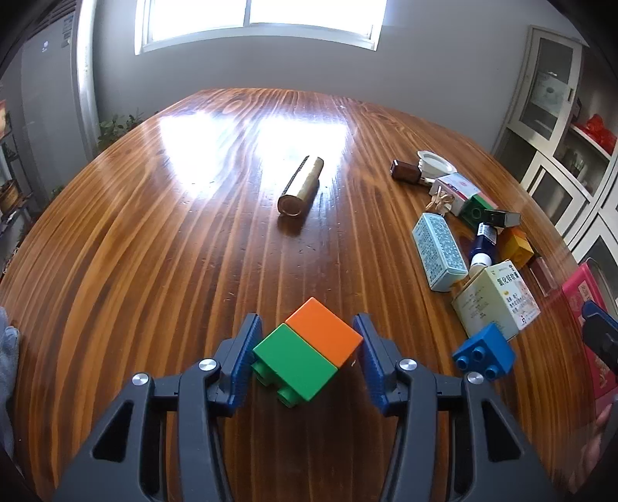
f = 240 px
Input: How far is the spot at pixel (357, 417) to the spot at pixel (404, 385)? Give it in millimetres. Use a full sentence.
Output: The distance from the spot at pixel (357, 417) to the spot at pixel (404, 385) is 50 mm.
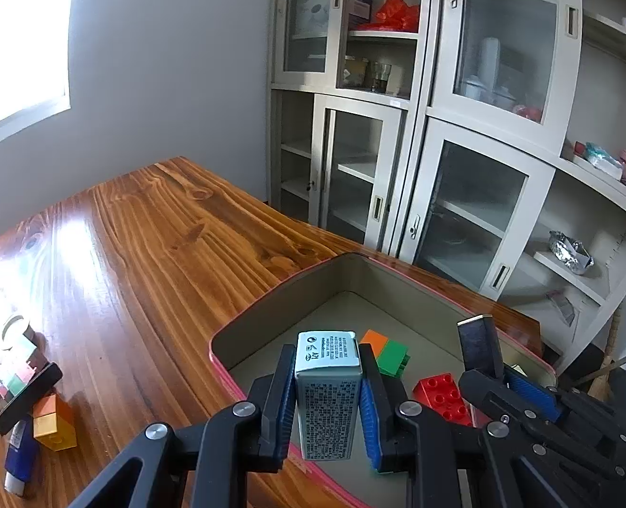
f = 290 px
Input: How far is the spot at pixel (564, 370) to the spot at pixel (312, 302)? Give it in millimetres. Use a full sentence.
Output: The distance from the spot at pixel (564, 370) to the spot at pixel (312, 302) is 1170 mm.
